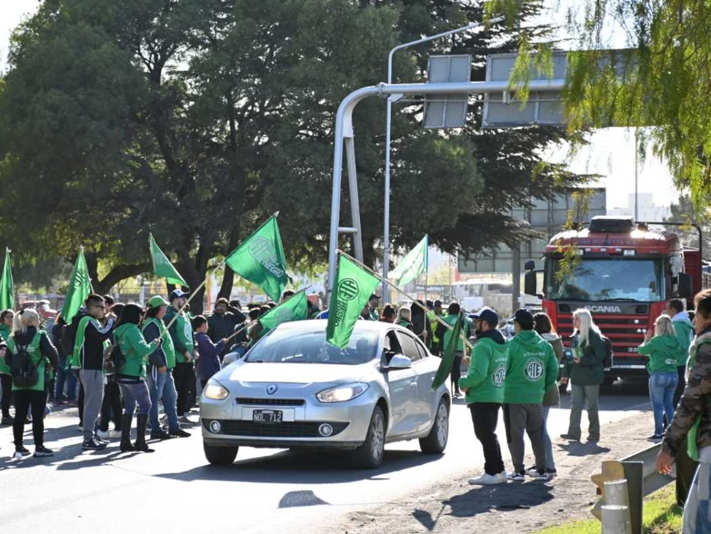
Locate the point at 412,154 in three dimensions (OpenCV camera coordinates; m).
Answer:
(1.72, -3.37, 39.79)

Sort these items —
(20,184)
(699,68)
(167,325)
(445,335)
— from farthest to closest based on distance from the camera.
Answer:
(20,184) → (445,335) → (167,325) → (699,68)

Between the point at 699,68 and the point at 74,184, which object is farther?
the point at 74,184

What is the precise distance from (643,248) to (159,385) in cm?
1312

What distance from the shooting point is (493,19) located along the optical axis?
10.1 m

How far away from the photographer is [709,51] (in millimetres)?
9017

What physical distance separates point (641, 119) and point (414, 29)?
33.4 meters

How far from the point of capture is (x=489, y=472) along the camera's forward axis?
12560 millimetres

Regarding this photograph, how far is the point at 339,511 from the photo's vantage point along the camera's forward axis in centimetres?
1087

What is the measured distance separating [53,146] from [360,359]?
2746 centimetres

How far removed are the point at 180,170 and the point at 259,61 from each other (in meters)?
4.96

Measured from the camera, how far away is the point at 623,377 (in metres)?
27.3

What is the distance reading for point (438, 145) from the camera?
130 feet

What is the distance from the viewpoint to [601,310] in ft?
88.0

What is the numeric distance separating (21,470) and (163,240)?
26.8 meters

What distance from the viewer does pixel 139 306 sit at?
50.8 ft

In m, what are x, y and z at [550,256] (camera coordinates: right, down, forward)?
(3.95, -0.22, 26.97)

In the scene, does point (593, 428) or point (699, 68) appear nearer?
point (699, 68)

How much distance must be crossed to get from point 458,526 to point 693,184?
3.09 m

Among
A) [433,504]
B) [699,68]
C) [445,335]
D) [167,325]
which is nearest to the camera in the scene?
[699,68]

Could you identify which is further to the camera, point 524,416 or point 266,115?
point 266,115

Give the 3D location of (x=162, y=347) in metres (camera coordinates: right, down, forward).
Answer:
(-2.40, 0.99, 16.52)

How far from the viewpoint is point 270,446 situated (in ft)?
43.7
